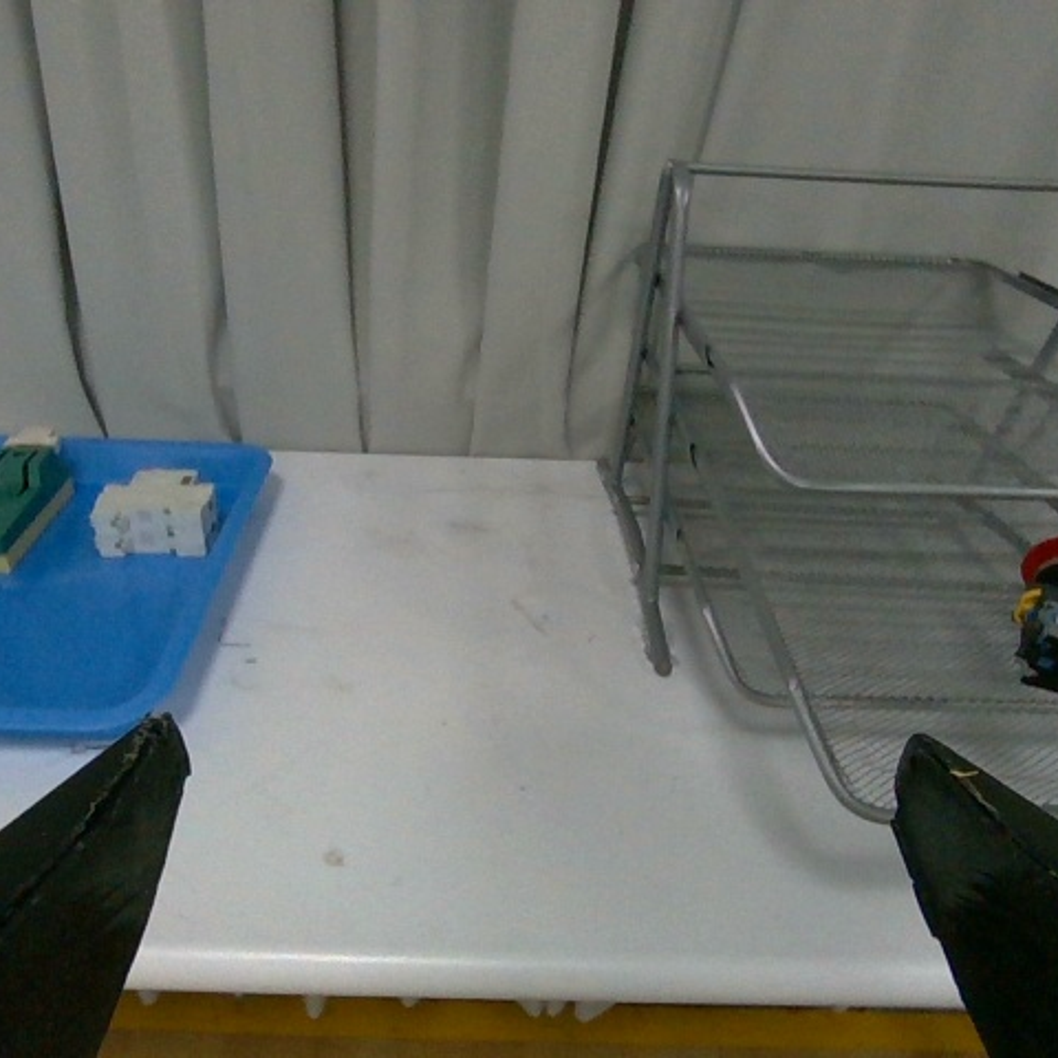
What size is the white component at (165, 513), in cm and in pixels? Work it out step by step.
Real size ≈ 8.4 cm
Edge pixels: (93, 513), (214, 513)
Size in pixels = 214 − 93 = 121 px
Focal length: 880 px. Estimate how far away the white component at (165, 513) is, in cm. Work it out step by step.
Depth = focal length × real size / size in pixels = 880 × 8.4 / 121 = 61.1 cm
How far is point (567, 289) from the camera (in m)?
0.66
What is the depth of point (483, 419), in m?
0.74
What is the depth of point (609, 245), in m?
0.64
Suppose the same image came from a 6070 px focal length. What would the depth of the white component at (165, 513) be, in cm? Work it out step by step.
Depth = focal length × real size / size in pixels = 6070 × 8.4 / 121 = 421.4 cm
